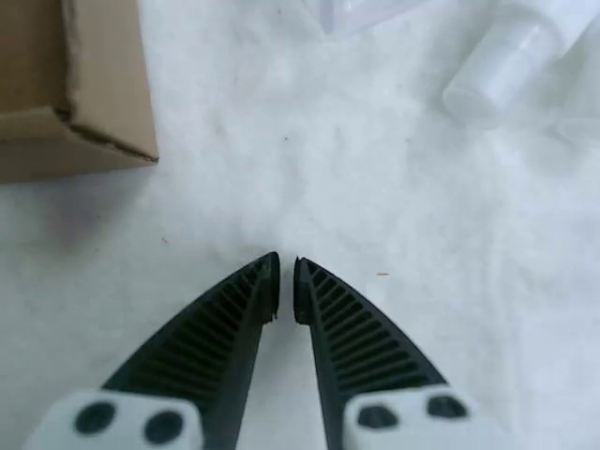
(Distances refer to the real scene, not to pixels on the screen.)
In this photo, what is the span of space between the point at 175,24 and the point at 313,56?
0.058 meters

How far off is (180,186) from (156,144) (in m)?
0.018

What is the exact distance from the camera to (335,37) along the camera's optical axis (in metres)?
0.175

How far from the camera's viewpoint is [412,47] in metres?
0.176

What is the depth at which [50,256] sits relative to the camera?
0.166 metres

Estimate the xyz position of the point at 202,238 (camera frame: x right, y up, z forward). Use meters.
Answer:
(-0.042, -0.005, 0.169)

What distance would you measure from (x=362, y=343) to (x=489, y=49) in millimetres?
125

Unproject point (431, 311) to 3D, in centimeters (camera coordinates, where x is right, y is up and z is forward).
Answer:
(5.1, -3.6, 17.6)

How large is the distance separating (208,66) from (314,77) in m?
0.044

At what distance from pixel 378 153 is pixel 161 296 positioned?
105mm

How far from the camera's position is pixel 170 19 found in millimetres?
173

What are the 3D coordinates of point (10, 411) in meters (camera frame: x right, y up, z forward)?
(-0.115, -0.072, 0.162)

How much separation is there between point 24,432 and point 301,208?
0.455 feet

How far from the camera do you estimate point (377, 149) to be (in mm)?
176

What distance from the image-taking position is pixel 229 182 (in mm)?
172

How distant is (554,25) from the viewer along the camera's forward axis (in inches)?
5.90

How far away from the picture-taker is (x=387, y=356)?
0.310 feet

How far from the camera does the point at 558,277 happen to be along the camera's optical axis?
0.587 feet
